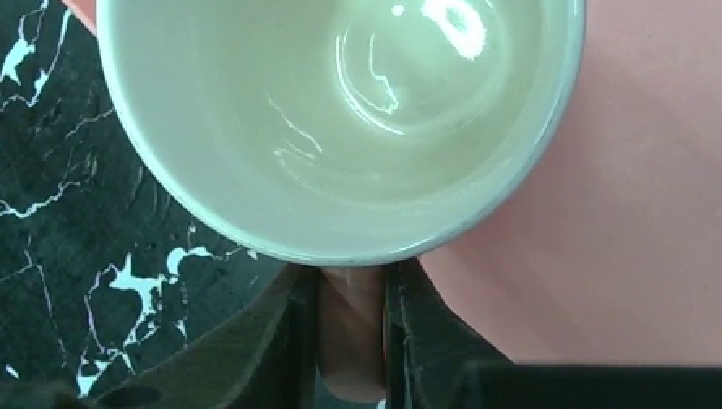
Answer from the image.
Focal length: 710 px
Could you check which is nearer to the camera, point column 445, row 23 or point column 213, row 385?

point column 213, row 385

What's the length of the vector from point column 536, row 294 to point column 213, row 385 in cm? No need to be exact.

15

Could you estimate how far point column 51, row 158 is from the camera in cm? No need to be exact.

25

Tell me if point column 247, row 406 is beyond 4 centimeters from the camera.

yes

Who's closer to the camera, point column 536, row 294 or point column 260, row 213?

point column 260, row 213

